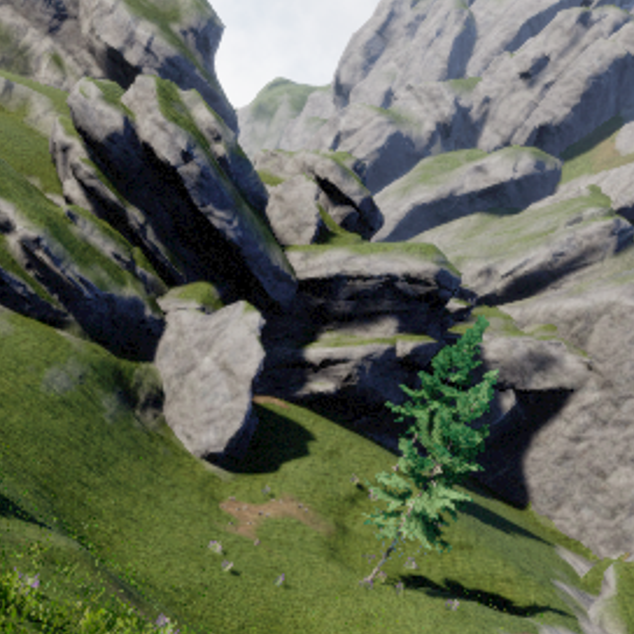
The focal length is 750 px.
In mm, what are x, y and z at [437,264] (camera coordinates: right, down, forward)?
(7586, -3235, 50808)

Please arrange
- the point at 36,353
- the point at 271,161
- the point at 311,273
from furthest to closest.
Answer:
1. the point at 271,161
2. the point at 311,273
3. the point at 36,353

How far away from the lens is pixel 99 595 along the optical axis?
59.4 feet

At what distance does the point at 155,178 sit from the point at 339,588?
2725 cm

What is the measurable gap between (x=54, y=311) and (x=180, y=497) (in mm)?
12792

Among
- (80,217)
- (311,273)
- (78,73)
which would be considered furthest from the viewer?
(78,73)

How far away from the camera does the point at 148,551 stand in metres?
29.6

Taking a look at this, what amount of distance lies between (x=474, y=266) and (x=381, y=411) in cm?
1930

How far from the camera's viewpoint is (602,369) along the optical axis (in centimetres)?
5739

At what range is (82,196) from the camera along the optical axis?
152 ft

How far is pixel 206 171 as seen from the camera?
45.4 meters

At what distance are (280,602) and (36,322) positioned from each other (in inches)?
786

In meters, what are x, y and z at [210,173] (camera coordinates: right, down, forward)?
(-6.63, -8.52, 45.62)

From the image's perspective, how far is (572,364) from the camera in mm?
57820

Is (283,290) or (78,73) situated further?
(78,73)

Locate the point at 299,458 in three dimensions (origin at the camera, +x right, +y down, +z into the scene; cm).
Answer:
(-120, 848, 4390)

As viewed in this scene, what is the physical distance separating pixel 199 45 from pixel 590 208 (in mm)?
39853

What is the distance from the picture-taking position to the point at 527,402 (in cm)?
5976

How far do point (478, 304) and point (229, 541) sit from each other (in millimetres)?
40548

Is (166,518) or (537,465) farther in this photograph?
(537,465)

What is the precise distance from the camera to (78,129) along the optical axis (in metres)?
45.5

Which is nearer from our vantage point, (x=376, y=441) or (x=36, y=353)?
(x=36, y=353)

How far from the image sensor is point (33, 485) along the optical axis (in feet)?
91.9
